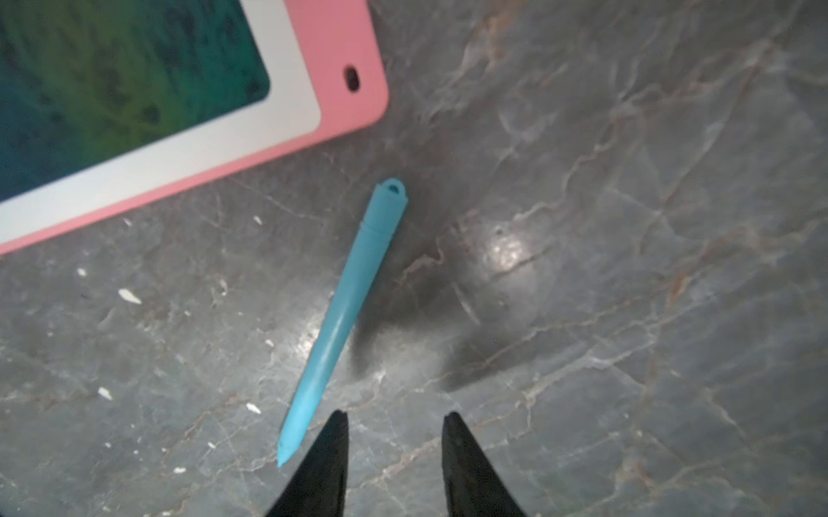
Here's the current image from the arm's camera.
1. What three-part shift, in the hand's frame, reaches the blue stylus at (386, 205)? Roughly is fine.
0 centimeters to the left, 7 centimeters up and 1 centimeter forward
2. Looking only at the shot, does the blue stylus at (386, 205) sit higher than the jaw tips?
yes
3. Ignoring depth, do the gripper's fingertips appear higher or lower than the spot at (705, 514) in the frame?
higher
